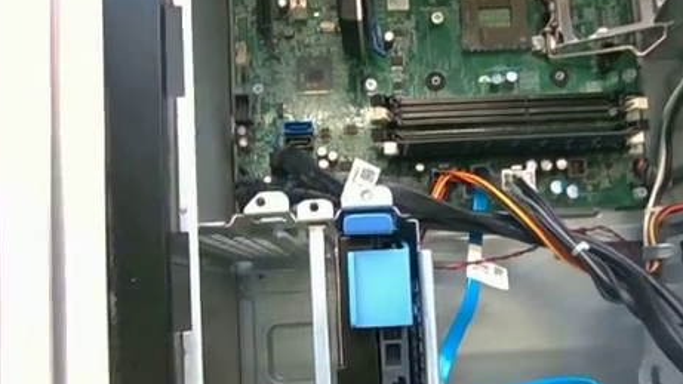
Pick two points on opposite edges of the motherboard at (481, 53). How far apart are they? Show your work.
Physical size ≈ 24.3 cm
Edge pixels: (234, 53), (640, 53)
Size in pixels = 640 − 234 = 406 px
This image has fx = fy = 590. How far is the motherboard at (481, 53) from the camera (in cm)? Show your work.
Distance from the camera = focal length × physical size ÷ size in pixels = 590 × 24.3 ÷ 406 = 35.3 cm
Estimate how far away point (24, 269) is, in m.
0.351
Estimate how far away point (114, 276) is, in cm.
18.0
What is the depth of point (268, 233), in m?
0.238
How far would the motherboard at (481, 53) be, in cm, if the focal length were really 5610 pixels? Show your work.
Distance from the camera = focal length × physical size ÷ size in pixels = 5610 × 24.3 ÷ 406 = 335.8 cm
